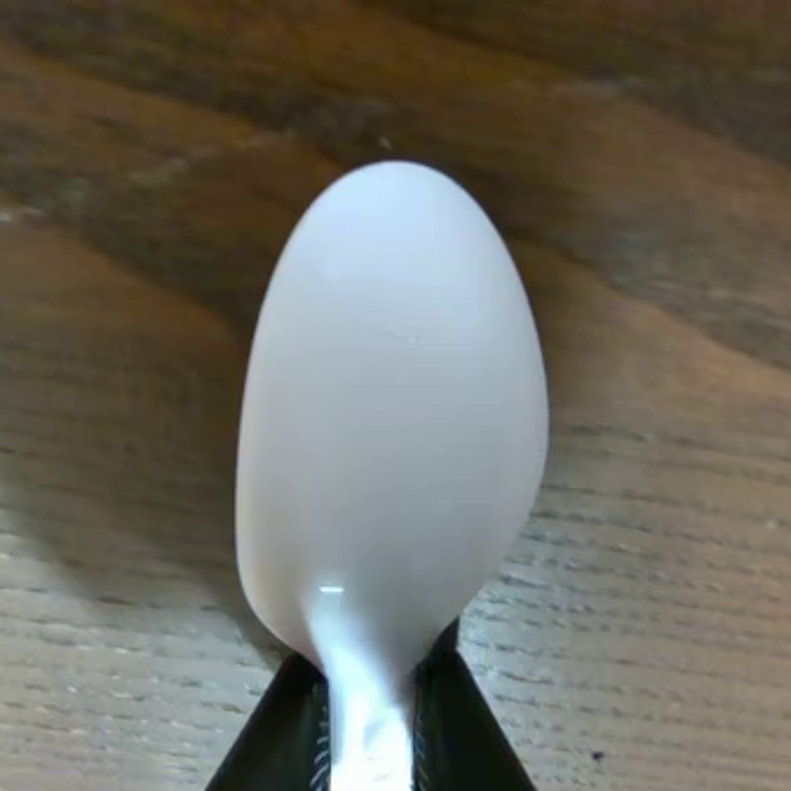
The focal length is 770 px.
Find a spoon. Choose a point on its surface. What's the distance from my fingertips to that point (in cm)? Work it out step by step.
Where the fingertips would meet: pixel (345, 694), depth ≈ 9.5 cm
Spoon: pixel (390, 437), depth ≈ 7.7 cm
Ahead = object depth - fingertip depth = 7.7 - 9.5 = -1.8 cm
Right of the fingertips ≈ 0.5 cm
Down from the fingertips ≈ -3.2 cm
Distance = sqrt(ahead^2 + right^2 + down^2) = sqrt((-1.8)^2 + 0.5^2 + (-3.2)^2) = 3.7 cm
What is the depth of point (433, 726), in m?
0.07
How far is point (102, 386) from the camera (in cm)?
7.7
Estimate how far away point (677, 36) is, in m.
0.06
